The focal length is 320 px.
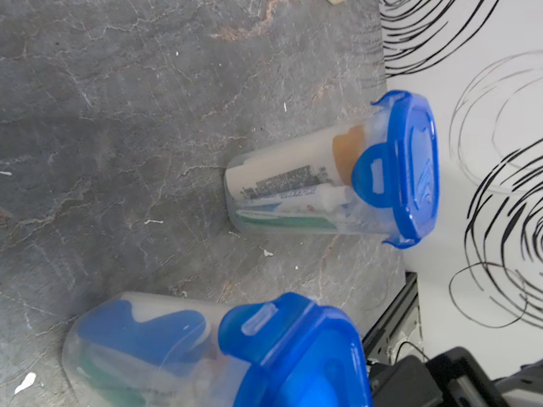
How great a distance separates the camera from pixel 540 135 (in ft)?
1.899

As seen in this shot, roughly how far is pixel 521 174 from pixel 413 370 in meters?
0.565

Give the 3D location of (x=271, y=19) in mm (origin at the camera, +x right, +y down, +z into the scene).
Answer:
(-4, -176, 359)

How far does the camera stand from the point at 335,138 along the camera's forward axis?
222 millimetres

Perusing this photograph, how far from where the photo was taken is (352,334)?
123mm

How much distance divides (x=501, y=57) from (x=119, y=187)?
0.629 meters

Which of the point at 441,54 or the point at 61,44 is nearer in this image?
the point at 61,44

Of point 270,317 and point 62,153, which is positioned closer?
point 270,317

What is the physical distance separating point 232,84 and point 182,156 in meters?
0.091

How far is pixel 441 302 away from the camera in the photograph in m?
0.699

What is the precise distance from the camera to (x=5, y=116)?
156 millimetres

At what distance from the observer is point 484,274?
2.131ft

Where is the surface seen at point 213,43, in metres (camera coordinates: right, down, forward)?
(-0.052, -0.126, 0.288)

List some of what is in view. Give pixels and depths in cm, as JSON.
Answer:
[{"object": "blue lid", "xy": [293, 379], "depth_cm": 9.3}]

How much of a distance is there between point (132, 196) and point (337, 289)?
1.026 ft

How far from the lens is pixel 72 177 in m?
0.181

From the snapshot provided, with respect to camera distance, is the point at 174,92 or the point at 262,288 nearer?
the point at 174,92

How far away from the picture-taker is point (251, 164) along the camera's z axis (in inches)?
10.42
